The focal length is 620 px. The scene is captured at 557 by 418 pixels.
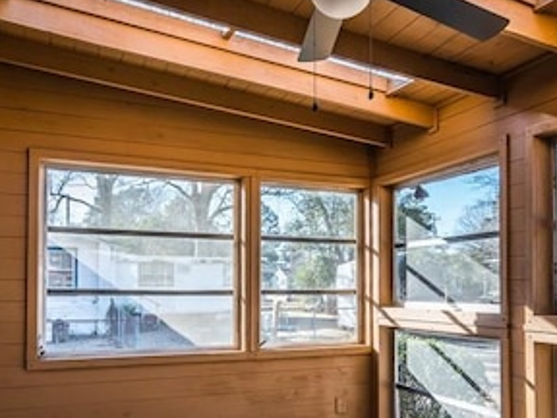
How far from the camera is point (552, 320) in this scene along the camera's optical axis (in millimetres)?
3028

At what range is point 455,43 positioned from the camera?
10.6 feet

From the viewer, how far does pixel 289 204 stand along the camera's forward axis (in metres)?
4.75

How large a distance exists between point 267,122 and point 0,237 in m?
1.91

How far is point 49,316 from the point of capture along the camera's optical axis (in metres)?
4.11

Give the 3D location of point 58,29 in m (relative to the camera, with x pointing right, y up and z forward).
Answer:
(-1.11, 0.91, 3.46)

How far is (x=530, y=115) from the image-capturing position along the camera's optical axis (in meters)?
3.32

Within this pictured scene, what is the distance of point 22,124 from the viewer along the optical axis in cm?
410

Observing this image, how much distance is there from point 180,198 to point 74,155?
2.38 feet

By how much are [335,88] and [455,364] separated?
1992mm

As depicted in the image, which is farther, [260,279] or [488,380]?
[260,279]

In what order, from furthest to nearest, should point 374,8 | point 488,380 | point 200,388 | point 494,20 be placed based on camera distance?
point 200,388 → point 488,380 → point 374,8 → point 494,20

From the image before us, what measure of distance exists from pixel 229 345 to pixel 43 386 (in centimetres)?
121

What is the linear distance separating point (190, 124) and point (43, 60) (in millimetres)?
985

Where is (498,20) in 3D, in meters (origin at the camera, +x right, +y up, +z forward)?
(0.77, 0.65, 2.13)

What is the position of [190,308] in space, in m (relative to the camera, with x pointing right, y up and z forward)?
(-0.60, -0.71, 4.39)

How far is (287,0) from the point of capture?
3085 millimetres

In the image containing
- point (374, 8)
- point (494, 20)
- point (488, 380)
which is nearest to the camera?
point (494, 20)

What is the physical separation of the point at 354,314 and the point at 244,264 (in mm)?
1031

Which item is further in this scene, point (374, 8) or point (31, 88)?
point (31, 88)

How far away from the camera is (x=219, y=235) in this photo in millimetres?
4504

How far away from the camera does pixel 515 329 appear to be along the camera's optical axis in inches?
130
